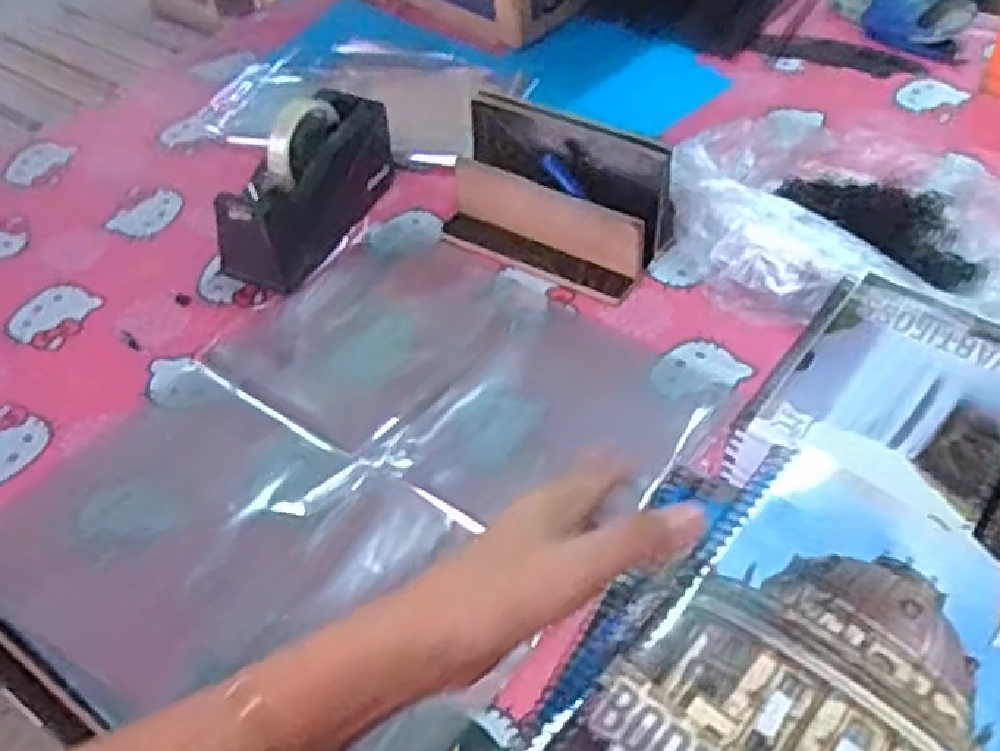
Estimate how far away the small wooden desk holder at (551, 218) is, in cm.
88.3
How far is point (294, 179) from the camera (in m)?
0.86
